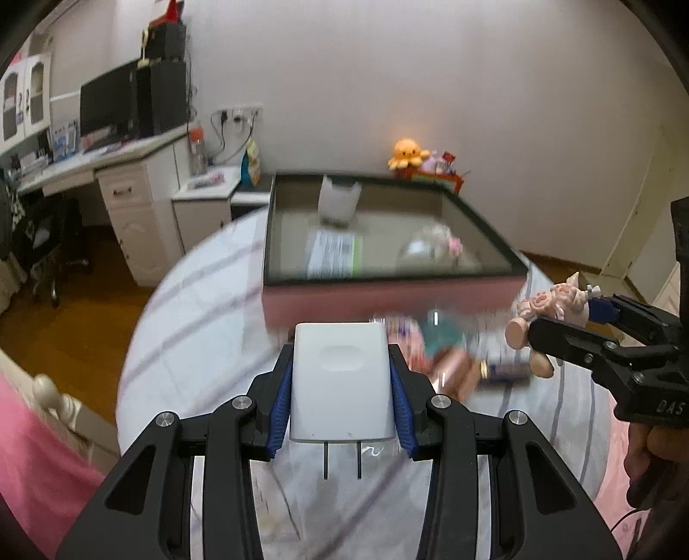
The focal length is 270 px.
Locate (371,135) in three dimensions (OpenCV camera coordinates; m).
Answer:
(0.175, -0.769, 1.227)

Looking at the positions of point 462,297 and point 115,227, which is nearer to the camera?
point 462,297

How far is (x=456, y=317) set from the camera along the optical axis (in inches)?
10.01

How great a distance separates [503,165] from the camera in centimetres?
130.3

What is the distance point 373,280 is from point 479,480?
7.04 inches

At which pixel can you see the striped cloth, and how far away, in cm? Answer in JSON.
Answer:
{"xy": [194, 345], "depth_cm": 19.6}

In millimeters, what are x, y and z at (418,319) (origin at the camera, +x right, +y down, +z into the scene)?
(74, 34, 235)

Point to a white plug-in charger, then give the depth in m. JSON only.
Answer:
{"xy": [342, 381], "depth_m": 0.095}

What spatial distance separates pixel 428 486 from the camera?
0.433ft

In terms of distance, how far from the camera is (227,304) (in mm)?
234

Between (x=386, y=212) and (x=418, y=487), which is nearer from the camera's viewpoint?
(x=418, y=487)

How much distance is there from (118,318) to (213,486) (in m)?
1.406

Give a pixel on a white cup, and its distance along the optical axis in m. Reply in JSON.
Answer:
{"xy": [338, 200], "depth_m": 0.335}

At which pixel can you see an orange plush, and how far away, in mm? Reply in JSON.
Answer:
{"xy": [407, 153], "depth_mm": 1133}

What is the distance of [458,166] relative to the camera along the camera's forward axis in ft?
4.369

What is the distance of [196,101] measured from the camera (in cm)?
101.1

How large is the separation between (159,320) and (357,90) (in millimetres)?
1334

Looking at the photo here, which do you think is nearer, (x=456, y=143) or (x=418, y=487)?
(x=418, y=487)

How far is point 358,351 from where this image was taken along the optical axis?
102 millimetres

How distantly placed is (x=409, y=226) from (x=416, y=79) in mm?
1175

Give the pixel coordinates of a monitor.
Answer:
(108, 108)

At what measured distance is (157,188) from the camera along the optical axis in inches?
34.60

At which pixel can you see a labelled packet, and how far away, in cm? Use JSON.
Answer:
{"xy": [334, 254], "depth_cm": 25.4}
